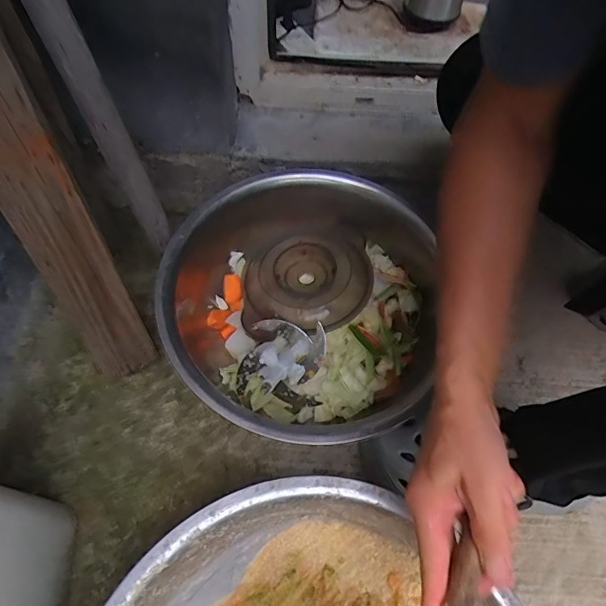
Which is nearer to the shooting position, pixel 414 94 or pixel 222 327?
pixel 222 327

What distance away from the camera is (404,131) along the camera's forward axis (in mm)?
663

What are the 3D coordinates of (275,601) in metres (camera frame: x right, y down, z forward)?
(-0.027, 0.293, 0.426)

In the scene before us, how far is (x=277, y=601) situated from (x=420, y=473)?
0.235 meters

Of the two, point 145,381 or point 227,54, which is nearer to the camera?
point 145,381

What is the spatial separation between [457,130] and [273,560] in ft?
1.456

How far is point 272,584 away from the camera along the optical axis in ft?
1.421

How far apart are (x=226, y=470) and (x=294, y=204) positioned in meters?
0.364

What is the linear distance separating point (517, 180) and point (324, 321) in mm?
269

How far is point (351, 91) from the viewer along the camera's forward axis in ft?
2.175

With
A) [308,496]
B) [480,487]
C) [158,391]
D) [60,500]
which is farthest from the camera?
[158,391]

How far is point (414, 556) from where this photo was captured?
16.41 inches

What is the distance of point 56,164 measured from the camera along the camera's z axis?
1.278 feet

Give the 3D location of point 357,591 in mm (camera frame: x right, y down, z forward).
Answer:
(51, 271, 406)

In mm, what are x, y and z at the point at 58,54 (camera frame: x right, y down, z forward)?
(-212, -215, 374)

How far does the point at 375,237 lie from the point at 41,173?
1.340 ft

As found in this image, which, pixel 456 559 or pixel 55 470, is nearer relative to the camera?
pixel 456 559

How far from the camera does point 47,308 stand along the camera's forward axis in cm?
59.1

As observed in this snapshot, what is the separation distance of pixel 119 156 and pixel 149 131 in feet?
0.519

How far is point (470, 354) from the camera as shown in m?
0.322

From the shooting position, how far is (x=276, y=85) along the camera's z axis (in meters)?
0.666

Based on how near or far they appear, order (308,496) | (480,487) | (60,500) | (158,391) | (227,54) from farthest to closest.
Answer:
1. (227,54)
2. (158,391)
3. (60,500)
4. (308,496)
5. (480,487)

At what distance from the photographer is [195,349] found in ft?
1.900
